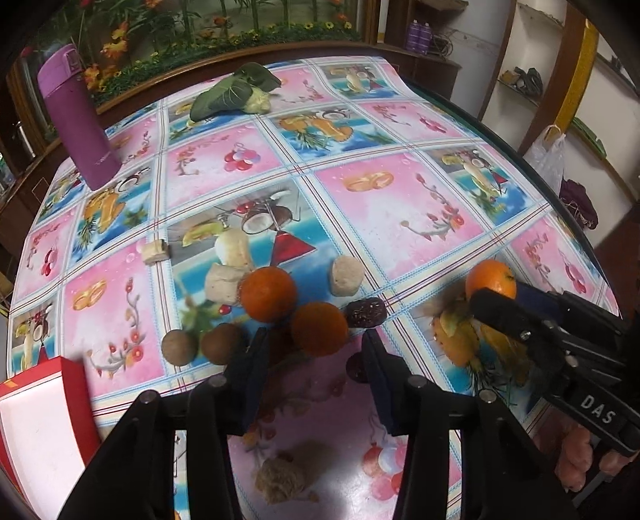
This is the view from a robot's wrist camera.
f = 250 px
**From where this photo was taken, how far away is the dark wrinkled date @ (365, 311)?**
The photo places the dark wrinkled date @ (365, 311) at a depth of 143 millimetres.

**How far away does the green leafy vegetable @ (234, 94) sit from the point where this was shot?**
Seen from the camera, the green leafy vegetable @ (234, 94) lies at a depth of 268 millimetres.

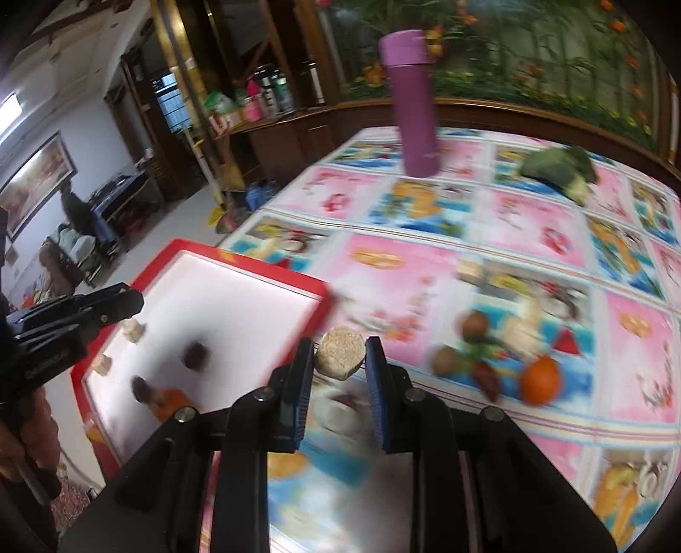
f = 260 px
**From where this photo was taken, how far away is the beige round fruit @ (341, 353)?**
The photo places the beige round fruit @ (341, 353) at a depth of 117 millimetres.

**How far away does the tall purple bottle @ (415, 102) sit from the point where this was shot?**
Seen from the camera, the tall purple bottle @ (415, 102) lies at a depth of 281 millimetres.

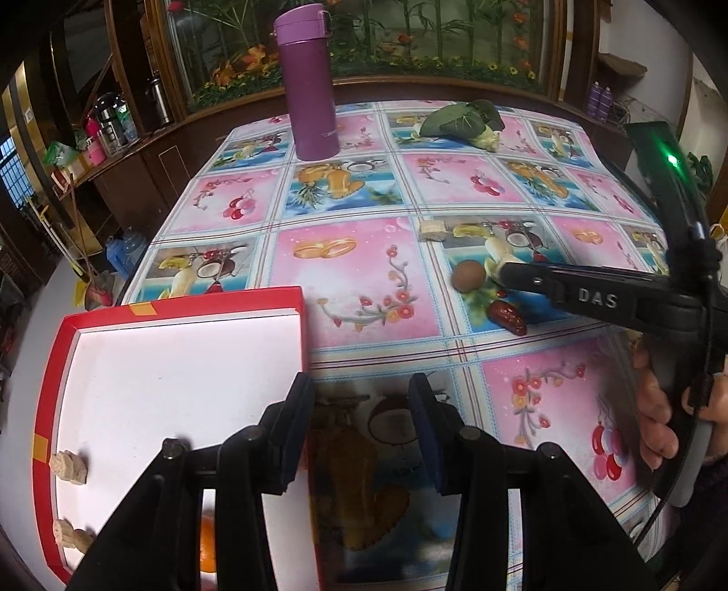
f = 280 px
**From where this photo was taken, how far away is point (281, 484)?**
The photo places point (281, 484) at a depth of 67 millimetres.

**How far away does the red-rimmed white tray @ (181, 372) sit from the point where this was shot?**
Seen from the camera, the red-rimmed white tray @ (181, 372) lies at a depth of 165 millimetres.

